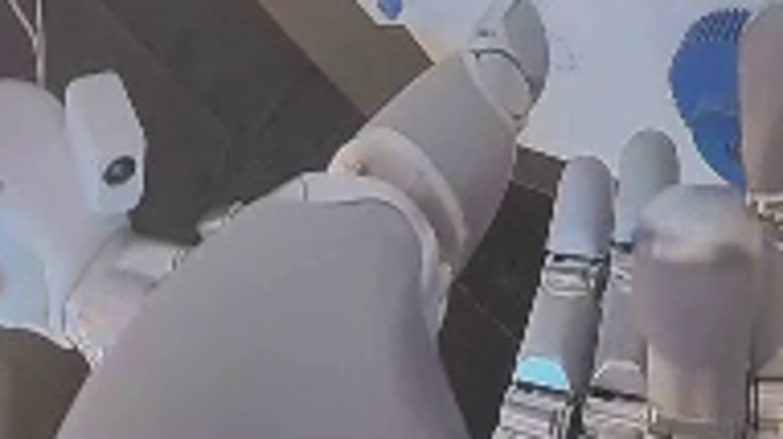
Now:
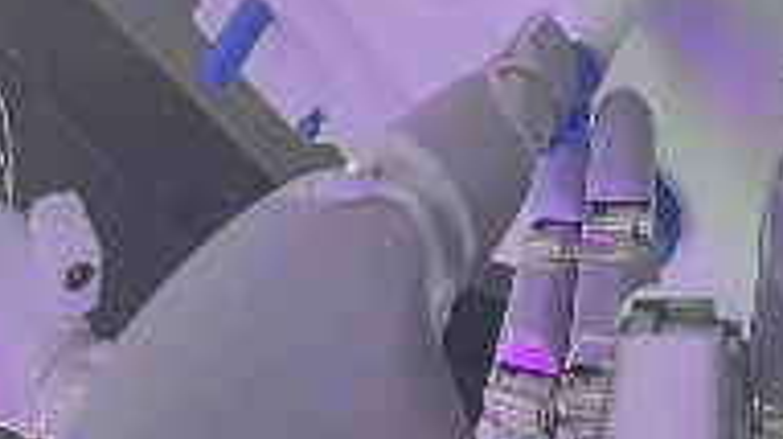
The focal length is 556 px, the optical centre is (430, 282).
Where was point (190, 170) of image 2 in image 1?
[231, 56]
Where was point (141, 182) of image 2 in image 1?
[180, 68]
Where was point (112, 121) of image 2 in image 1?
[150, 5]
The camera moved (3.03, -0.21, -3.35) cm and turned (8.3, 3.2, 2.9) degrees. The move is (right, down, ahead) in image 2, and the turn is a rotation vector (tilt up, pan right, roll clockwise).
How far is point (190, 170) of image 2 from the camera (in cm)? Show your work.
In image 1: (231, 56)
Lens distortion: too large to triangulate
Depth: about 129.1 cm
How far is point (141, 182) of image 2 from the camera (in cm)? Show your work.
In image 1: (180, 68)
Lens distortion: too large to triangulate
Depth: about 123.3 cm
